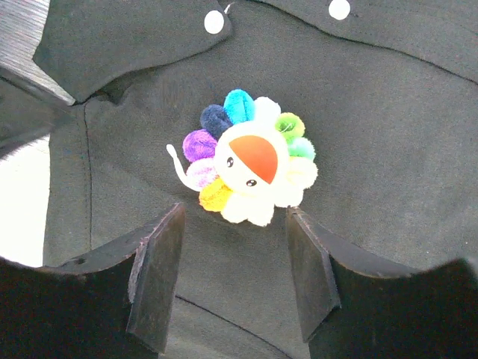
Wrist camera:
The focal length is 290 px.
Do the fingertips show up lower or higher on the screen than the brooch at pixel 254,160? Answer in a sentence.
In the shot, the fingertips appear lower than the brooch at pixel 254,160.
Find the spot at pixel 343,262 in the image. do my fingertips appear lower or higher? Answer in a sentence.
The fingertips are higher in the image.
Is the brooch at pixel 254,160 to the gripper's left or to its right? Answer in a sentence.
With the gripper as reference, the brooch at pixel 254,160 sits to the right.
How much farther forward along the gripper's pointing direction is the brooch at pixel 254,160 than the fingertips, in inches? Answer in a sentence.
The remaining forward travel before the fingers are even with the brooch at pixel 254,160 is 0.9 inches.
